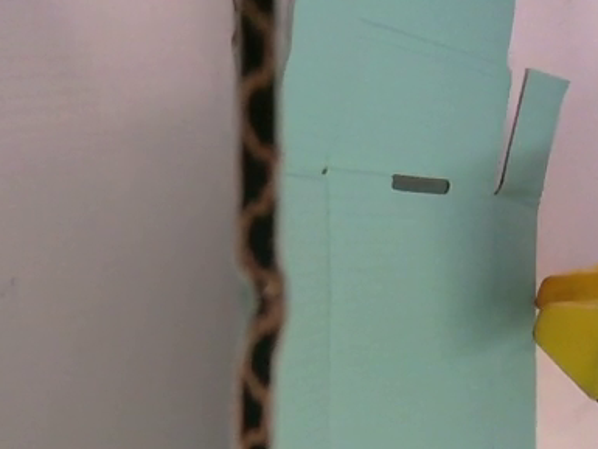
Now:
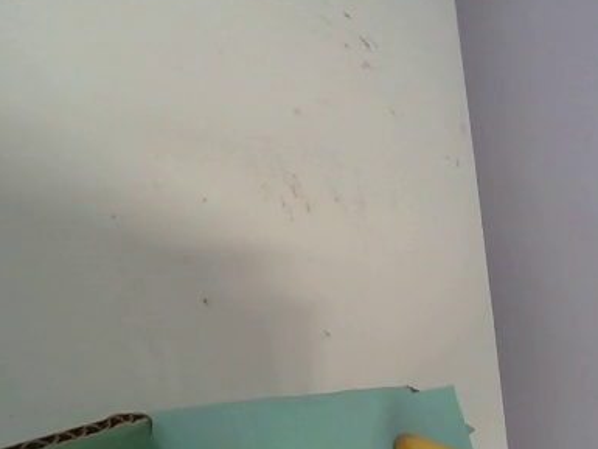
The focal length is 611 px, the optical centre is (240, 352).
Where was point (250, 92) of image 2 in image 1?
out of view
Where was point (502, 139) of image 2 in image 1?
out of view
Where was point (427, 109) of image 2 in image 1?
out of view
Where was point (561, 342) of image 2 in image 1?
out of view
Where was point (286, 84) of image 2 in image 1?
out of view
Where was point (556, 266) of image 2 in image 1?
out of view
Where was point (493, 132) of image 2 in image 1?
out of view
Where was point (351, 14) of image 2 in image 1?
out of view
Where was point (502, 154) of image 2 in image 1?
out of view
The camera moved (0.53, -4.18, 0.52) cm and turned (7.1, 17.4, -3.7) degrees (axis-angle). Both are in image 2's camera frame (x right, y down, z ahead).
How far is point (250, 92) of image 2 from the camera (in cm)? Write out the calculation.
Same point in image 1: out of view, so can't triangulate
Depth ~ 29.1 cm
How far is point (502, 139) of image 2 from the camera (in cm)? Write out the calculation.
Same point in image 1: out of view, so can't triangulate
Depth ~ 62.4 cm
